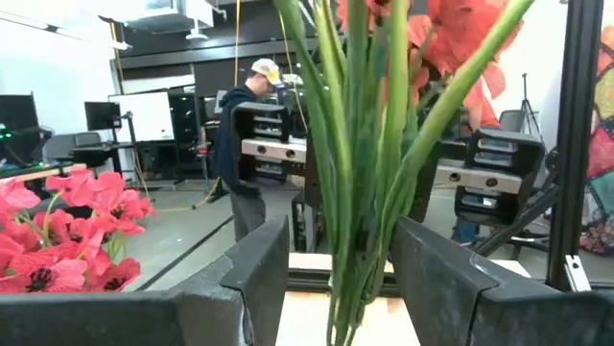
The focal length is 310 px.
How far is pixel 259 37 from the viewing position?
15.760 ft

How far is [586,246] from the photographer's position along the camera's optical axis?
280.4 cm

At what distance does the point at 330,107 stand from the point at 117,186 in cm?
18.8

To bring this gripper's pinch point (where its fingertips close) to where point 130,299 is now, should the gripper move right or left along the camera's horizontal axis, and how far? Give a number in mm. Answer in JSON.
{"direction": "left", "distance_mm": 31}

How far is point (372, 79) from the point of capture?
3.88 inches

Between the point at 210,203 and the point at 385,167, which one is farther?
the point at 210,203

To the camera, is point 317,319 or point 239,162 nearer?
point 239,162

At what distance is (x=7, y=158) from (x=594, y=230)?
18.069ft

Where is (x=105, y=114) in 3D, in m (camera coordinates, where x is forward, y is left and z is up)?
(3.524, 2.348, 0.699)

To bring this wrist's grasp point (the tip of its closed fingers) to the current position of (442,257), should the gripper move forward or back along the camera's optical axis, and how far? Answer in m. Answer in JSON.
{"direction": "back", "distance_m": 0.037}

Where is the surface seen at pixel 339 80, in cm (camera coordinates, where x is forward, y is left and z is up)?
(10.0, -0.9, 3.1)

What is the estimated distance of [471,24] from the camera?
99 millimetres

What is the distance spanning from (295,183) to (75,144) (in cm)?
423.3

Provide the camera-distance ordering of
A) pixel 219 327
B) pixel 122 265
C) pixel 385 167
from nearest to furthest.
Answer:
pixel 219 327 < pixel 385 167 < pixel 122 265

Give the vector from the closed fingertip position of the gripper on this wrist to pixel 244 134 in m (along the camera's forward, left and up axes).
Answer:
(0.093, 0.053, 0.046)

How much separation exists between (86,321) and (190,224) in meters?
3.950

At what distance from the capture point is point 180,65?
188.50 inches

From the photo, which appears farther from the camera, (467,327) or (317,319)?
(317,319)

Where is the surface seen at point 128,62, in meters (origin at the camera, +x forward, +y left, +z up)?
(4.723, 2.793, 1.731)

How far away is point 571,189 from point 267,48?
4.874 meters

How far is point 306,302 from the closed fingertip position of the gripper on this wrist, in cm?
59.7

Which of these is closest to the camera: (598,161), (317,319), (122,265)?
(122,265)

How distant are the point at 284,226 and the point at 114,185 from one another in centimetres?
17.9

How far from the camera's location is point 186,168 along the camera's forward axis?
189.19 inches

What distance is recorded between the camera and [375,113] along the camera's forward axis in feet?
0.333

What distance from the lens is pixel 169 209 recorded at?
4.283 metres

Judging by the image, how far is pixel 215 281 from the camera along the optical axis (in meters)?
0.062
